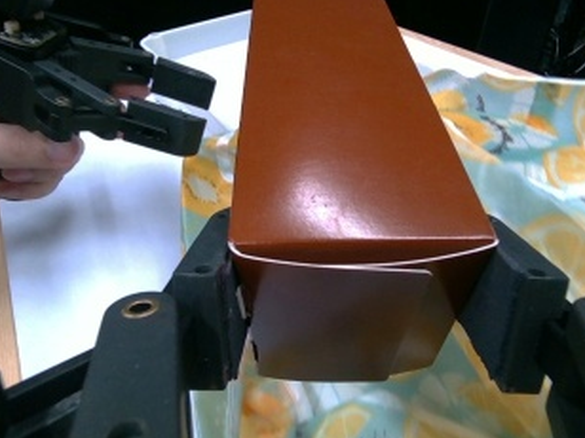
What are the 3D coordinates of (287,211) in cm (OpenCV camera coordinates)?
(-0.1, -0.2, 8.4)

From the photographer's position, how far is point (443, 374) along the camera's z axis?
162mm

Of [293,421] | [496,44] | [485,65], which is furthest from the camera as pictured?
[496,44]

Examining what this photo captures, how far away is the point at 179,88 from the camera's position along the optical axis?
28.4 cm

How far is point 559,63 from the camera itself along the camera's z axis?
1578mm

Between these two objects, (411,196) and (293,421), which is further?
(293,421)

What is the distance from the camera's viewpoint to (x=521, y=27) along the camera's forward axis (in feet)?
4.38

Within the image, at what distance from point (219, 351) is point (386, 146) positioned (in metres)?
0.06

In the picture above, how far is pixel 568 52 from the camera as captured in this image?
5.129 feet

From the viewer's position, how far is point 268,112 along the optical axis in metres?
0.11

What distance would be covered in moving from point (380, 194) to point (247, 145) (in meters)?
0.03

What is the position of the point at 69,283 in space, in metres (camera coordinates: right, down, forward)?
(-0.145, 0.042, 0.277)

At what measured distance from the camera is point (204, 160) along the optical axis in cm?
25.0

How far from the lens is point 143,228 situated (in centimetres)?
30.9

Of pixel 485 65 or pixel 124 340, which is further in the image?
pixel 485 65

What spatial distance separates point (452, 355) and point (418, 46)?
0.46m
